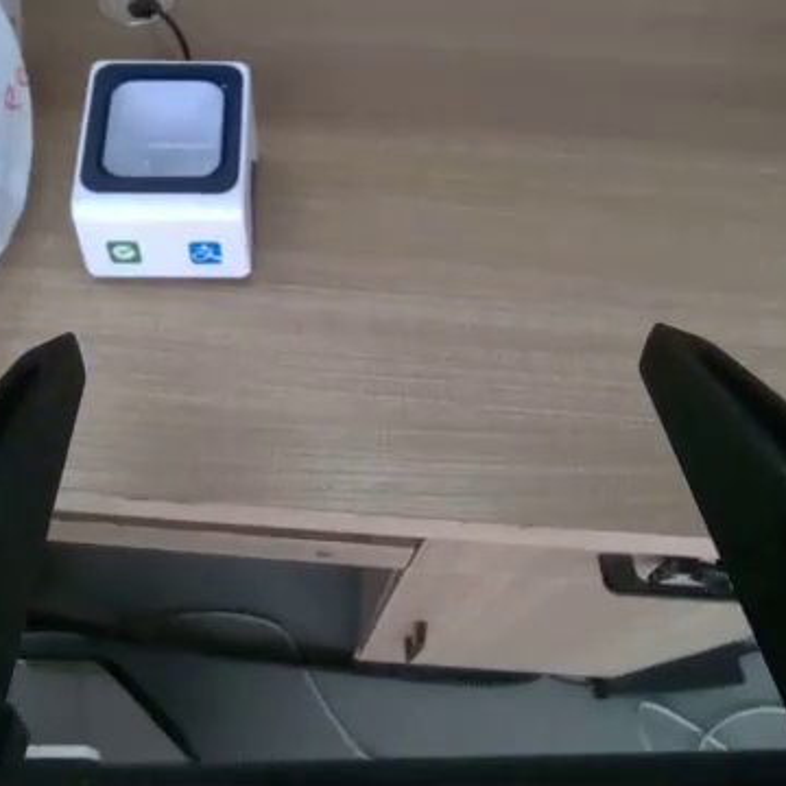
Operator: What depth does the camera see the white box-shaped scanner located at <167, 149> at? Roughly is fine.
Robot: 0.39 m
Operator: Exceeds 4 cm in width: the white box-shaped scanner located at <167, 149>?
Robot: yes
